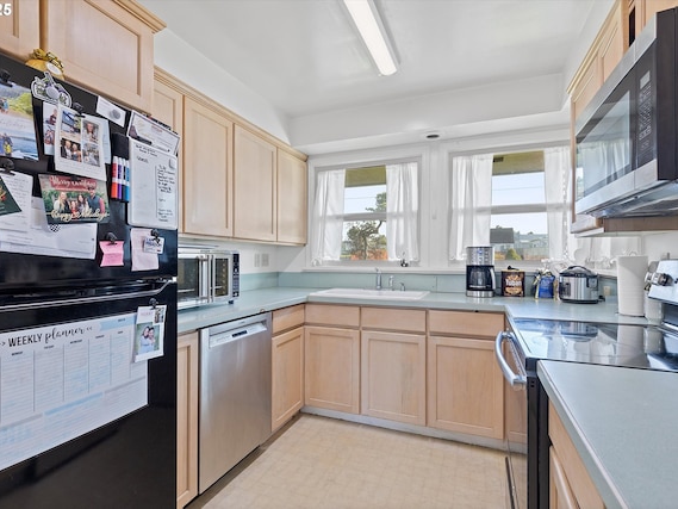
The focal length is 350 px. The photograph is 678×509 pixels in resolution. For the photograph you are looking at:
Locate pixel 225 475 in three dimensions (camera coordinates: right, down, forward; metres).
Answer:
(-0.63, 1.23, 1.96)

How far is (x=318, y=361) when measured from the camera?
263 cm

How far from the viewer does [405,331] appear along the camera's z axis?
2409mm

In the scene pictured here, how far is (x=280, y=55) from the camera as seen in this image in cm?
224

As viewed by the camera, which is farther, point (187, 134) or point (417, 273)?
point (417, 273)

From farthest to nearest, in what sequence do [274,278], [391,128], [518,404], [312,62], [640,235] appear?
[274,278] → [391,128] → [312,62] → [640,235] → [518,404]

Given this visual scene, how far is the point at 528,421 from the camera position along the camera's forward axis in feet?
3.48

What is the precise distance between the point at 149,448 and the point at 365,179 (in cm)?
264

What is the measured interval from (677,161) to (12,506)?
1833mm

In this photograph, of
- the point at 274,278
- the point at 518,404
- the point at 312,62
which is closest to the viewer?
the point at 518,404

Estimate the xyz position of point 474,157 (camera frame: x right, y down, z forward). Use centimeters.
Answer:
(111, -79, 290)

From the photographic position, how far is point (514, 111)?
2517 millimetres

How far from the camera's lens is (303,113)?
3.10 m

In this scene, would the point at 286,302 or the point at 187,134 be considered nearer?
the point at 187,134

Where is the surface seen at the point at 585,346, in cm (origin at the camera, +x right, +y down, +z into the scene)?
(82, 31, 118)

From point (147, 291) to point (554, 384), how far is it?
1284mm

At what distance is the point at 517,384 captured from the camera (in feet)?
3.67

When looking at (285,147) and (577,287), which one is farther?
(285,147)

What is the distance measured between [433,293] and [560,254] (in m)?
0.98

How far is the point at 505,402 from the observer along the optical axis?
2073 millimetres

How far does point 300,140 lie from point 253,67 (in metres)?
0.83

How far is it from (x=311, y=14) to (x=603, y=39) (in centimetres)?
137

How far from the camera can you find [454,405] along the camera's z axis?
7.49ft
